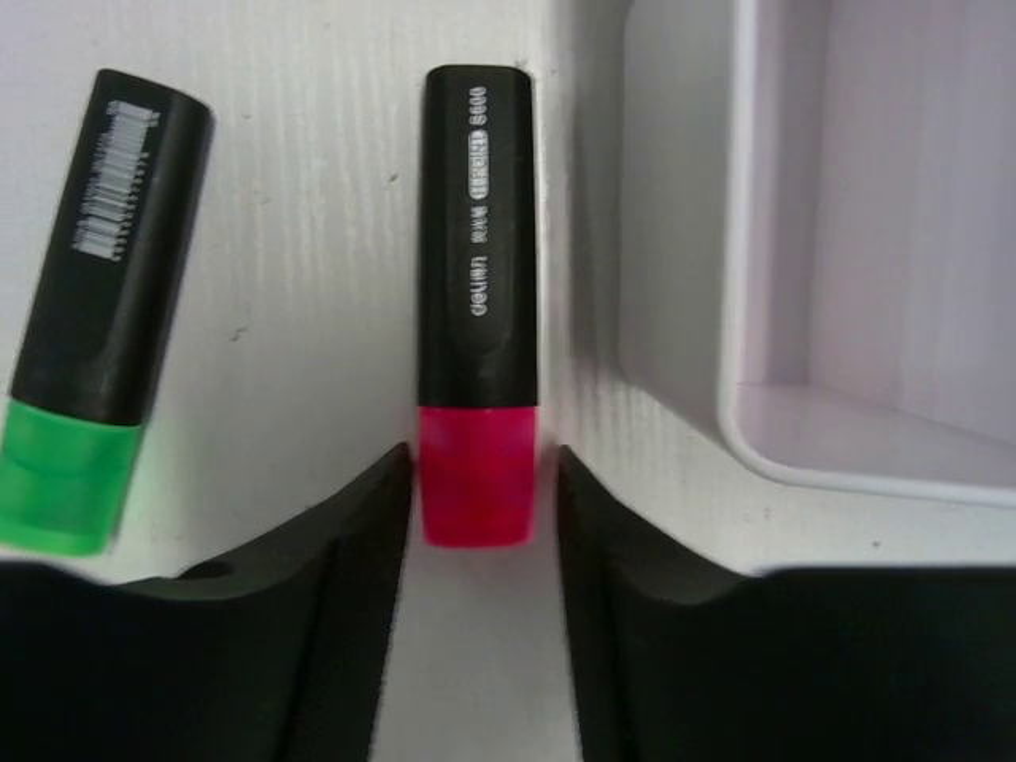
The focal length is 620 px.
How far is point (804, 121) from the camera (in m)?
0.140
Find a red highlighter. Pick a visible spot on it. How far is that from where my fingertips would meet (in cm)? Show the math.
Where the fingertips would meet: at (482, 460), depth: about 14.9 cm
Red highlighter: at (478, 205), depth: about 13.1 cm
Forward = object depth - fingertip depth = 13.1 - 14.9 = -1.8 cm
Right of the fingertips: about 0.0 cm
Down from the fingertips: about -5.6 cm
Total distance = sqrt(forward^2 + right^2 + down^2) = sqrt((-1.8)^2 + 0.0^2 + (-5.6)^2) = 5.9 cm
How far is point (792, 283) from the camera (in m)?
0.146
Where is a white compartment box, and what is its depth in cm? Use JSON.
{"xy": [819, 191], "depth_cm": 14.2}
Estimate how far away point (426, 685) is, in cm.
15.9
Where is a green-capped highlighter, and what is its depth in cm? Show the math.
Position in the image: (86, 373)
Edge pixels: (39, 550), (163, 86)
Span in the image = sqrt((163 - 39)^2 + (550 - 86)^2) = 480 px
Actual span: about 10.3 cm
Distance = focal length * actual span / span in the image = 620 * 10.3 / 480 = 13.3 cm
